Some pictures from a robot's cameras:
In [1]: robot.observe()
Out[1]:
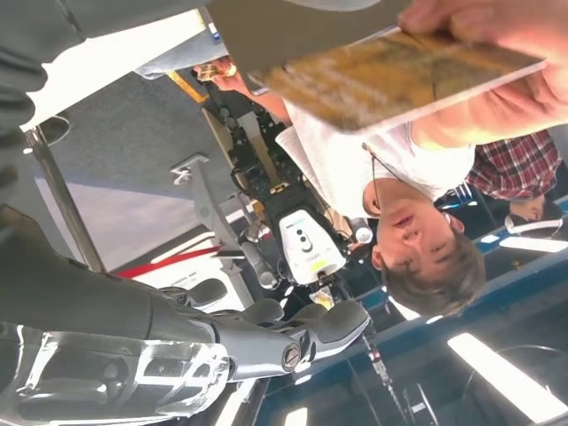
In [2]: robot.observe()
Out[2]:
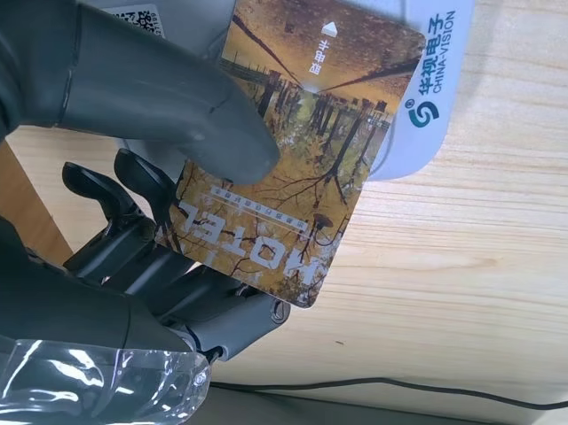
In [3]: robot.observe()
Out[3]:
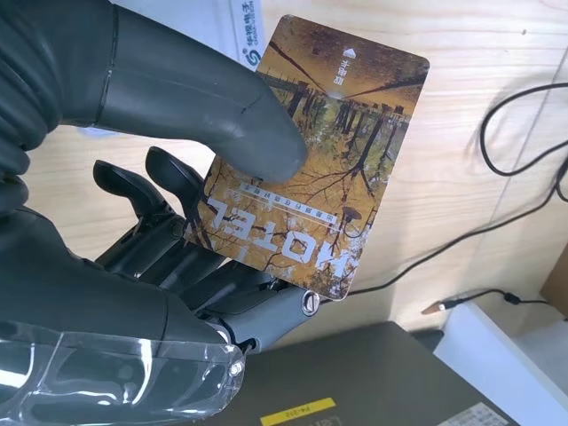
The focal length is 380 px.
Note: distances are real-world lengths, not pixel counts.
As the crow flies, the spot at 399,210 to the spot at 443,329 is 1 foot.
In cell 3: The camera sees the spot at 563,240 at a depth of 2 feet.
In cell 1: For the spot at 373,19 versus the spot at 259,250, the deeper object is the spot at 259,250.
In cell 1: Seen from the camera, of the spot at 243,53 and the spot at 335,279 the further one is the spot at 335,279.
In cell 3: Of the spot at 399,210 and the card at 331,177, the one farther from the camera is the spot at 399,210.
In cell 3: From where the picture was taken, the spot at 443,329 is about 2 feet away.
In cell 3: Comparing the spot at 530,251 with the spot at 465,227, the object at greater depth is the spot at 530,251.
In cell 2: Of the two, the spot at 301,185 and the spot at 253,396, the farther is the spot at 253,396.
